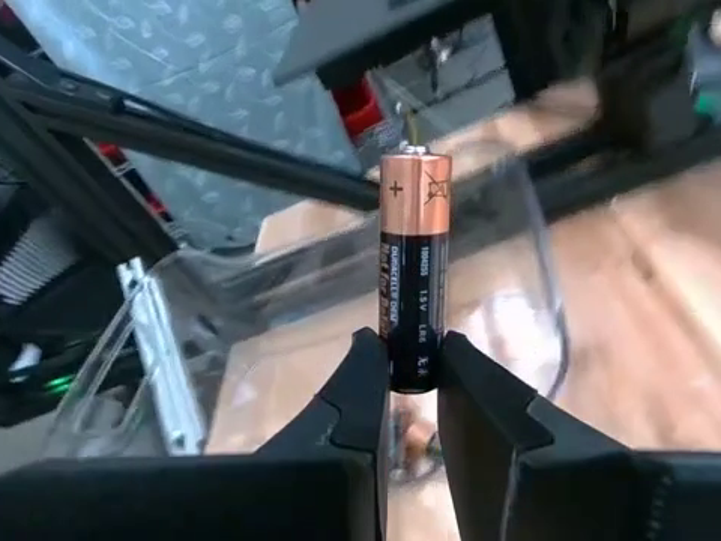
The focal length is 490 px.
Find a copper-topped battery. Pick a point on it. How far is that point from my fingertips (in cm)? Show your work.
Where the fingertips would meet: at (419, 354), depth ≈ 10.9 cm
Copper-topped battery: at (415, 269), depth ≈ 9.5 cm
Forward = object depth - fingertip depth = 9.5 - 10.9 = -1.4 cm
Right of the fingertips ≈ -0.2 cm
Down from the fingertips ≈ -1.9 cm
Distance = sqrt(forward^2 + right^2 + down^2) = sqrt((-1.4)^2 + (-0.2)^2 + (-1.9)^2) = 2.4 cm
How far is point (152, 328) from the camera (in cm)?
33.9
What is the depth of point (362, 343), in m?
0.101
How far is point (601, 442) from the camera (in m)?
0.061
